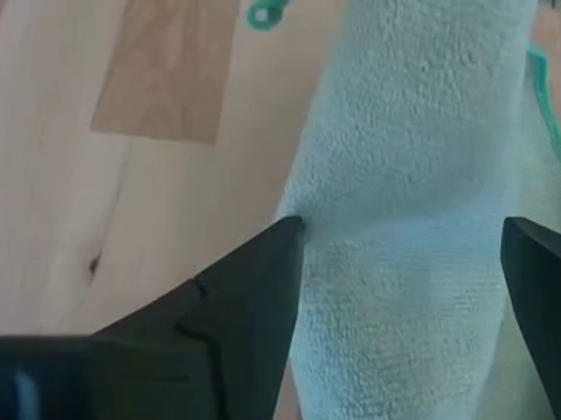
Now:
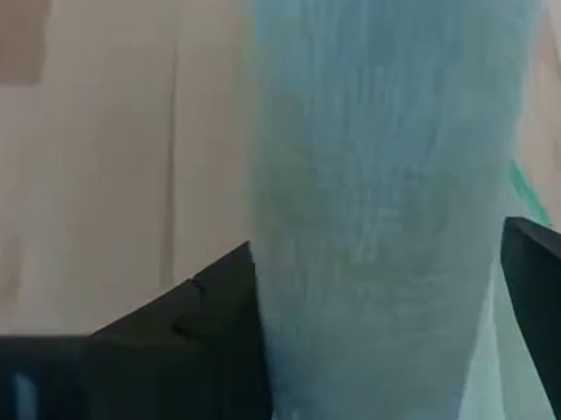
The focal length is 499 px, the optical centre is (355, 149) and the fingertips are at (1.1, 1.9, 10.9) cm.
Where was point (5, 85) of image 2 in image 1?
[190, 142]
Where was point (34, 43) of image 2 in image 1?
[214, 107]
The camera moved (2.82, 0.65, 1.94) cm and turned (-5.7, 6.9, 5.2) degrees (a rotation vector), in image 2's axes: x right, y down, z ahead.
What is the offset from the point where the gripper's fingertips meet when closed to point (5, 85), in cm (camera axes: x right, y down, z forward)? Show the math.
Match in image 1: (190, 142)
Lens distortion: small
With the camera's turn undone = (190, 142) rotated by (5.7, -6.9, -5.2) degrees = (117, 109)
Parallax in x = 117 - 5 = 112 px
Pixels from centre = 117 - 355 = -238 px
Depth = (focal length * move right - pixels from centre * move ahead) / parallax = (499 * 2.82 - (-238) * 1.94) / 112 = (1407.18 - (-461.72)) / 112 = 1868.9 / 112 = 16.7 cm
Right of the camera ~ -11.9 cm
Down from the camera ~ -2.2 cm
From the fingertips = (right, down, depth) - fingertips = (-11.9, -2.2, 16.7) - (1.1, 1.9, 10.9) = (-13.0, -4.1, 5.8) cm
Would the fingertips close on that exact spot? no
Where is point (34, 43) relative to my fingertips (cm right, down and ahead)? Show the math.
Match in image 1: (214, 107)
Lens distortion: small
With the camera's turn undone = (214, 107) rotated by (5.7, -6.9, -5.2) degrees = (138, 70)
Parallax in x = 138 - 34 = 104 px
Pixels from centre = 138 - 355 = -217 px
Depth = (focal length * move right - pixels from centre * move ahead) / parallax = (499 * 2.82 - (-217) * 1.94) / 104 = (1407.18 - (-420.98)) / 104 = 1828.16 / 104 = 17.6 cm
Right of the camera ~ -11.5 cm
Down from the camera ~ -3.8 cm
From the fingertips = (right, down, depth) - fingertips = (-11.5, -3.8, 17.6) - (1.1, 1.9, 10.9) = (-12.6, -5.7, 6.7) cm
Would the fingertips close on that exact spot? no
